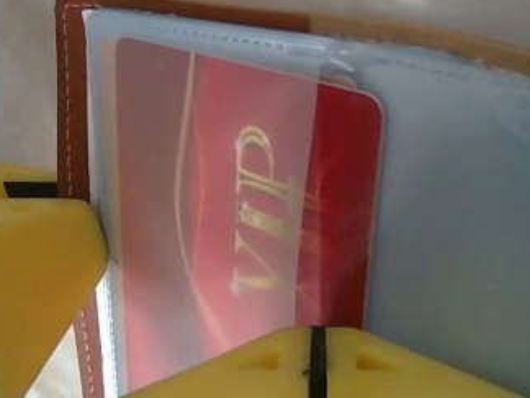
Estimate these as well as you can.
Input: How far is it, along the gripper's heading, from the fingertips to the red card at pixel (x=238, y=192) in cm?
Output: 1.8
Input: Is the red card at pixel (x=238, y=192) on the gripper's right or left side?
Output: left
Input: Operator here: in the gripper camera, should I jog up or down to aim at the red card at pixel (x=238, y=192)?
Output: up
